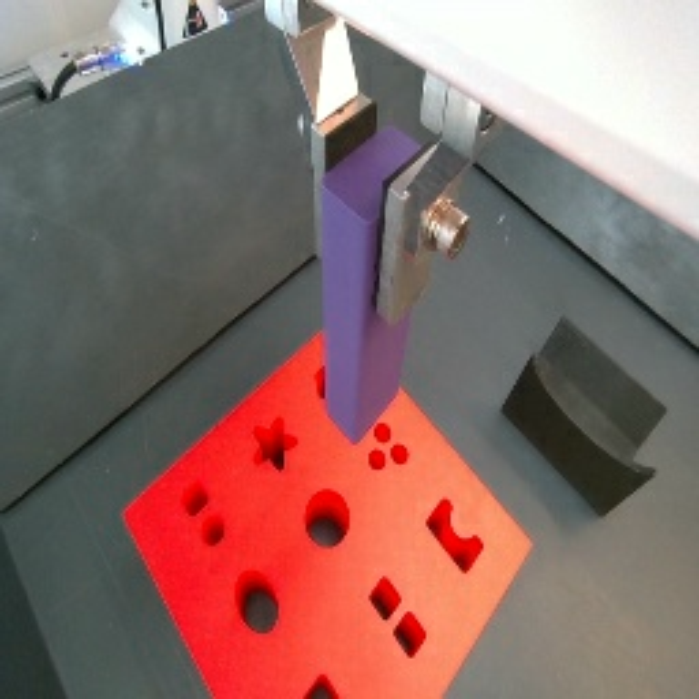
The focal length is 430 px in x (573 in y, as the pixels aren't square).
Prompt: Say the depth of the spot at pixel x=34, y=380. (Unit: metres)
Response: 0.372 metres, roughly.

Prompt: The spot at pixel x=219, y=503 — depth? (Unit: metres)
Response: Its depth is about 0.336 metres.

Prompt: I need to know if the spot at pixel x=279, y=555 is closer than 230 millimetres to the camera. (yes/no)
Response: No

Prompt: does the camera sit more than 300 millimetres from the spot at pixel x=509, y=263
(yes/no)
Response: Yes

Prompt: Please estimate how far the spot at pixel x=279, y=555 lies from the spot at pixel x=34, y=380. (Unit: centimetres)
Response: ~24.8 centimetres

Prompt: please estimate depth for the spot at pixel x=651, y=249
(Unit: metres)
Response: 0.503 metres.

